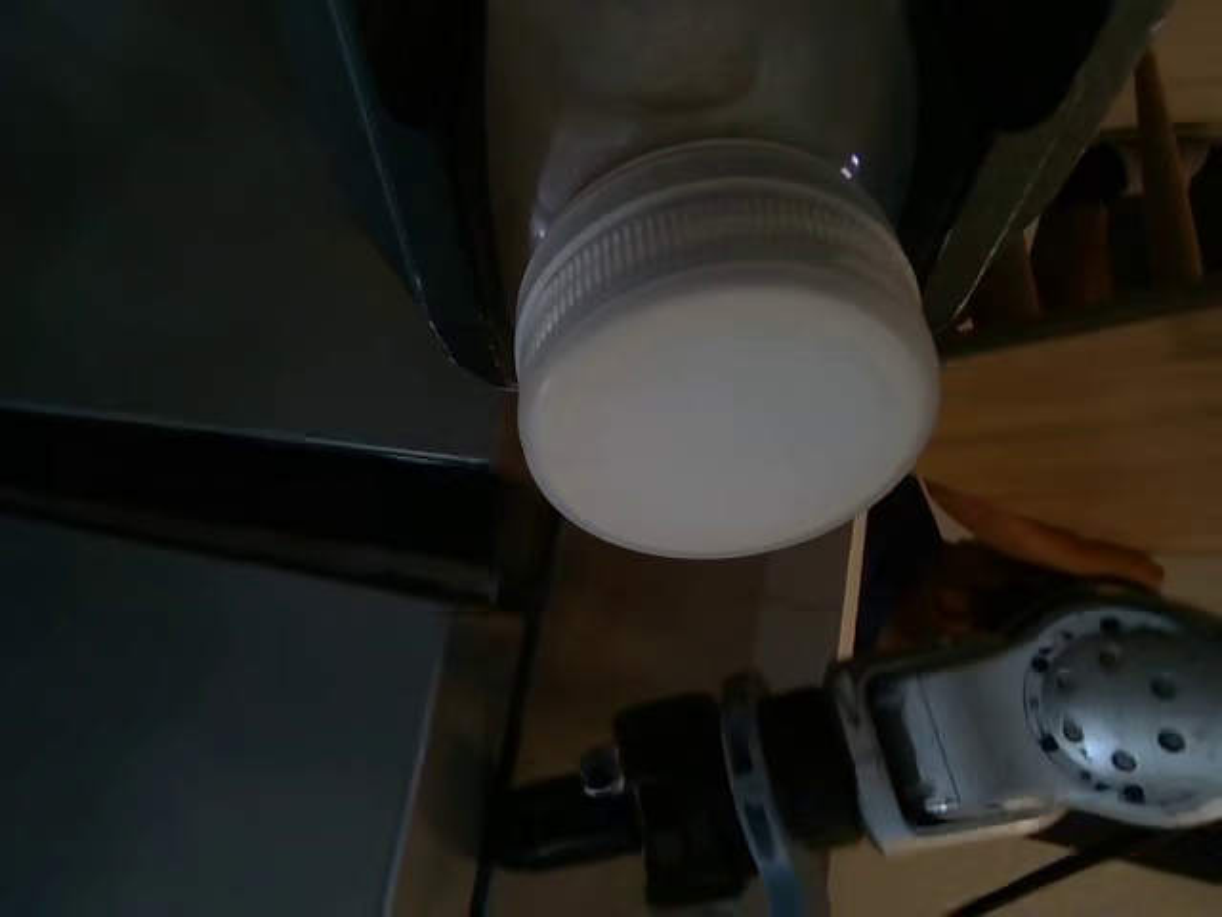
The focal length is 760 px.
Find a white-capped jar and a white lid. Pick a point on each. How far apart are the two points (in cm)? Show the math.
White-capped jar: at (697, 157), depth ~ 6.5 cm
White lid: at (728, 362), depth ~ 6.2 cm
Gap across the image ~ 1.8 cm
Depth gap = 6.5 - 6.2 = 0.3 cm
Straight-line distance = sqrt(gap across the image**2 + depth gap**2) = sqrt(1.8**2 + 0.3**2) = 1.8 cm
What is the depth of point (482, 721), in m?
0.264
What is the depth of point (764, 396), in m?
0.065
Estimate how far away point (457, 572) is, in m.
0.266
